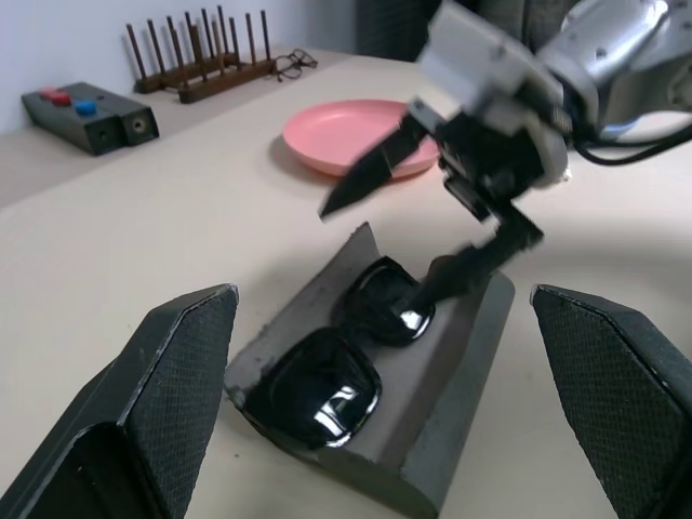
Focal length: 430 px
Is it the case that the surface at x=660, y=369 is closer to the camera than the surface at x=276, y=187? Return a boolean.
True
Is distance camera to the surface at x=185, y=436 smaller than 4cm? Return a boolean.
False
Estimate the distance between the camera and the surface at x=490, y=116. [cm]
19.6cm from the camera.
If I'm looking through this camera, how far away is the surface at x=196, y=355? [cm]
About 7.8cm from the camera.
